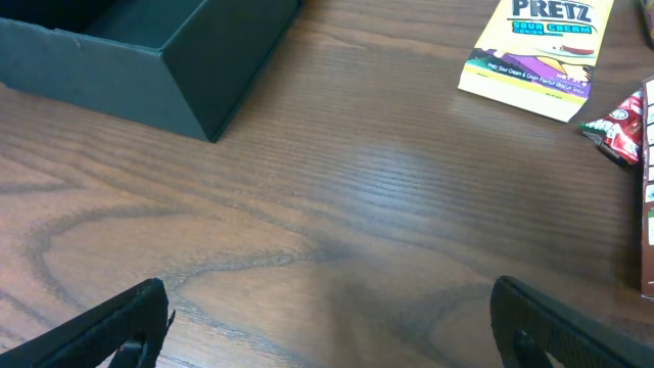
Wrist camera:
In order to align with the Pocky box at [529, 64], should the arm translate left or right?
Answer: Going by the photo, right.
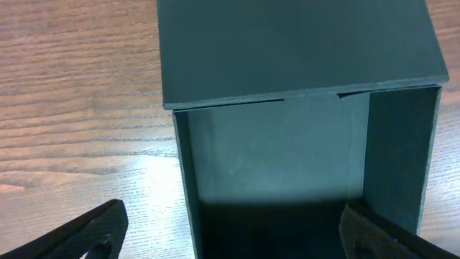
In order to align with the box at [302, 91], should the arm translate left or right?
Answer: Going by the photo, right.
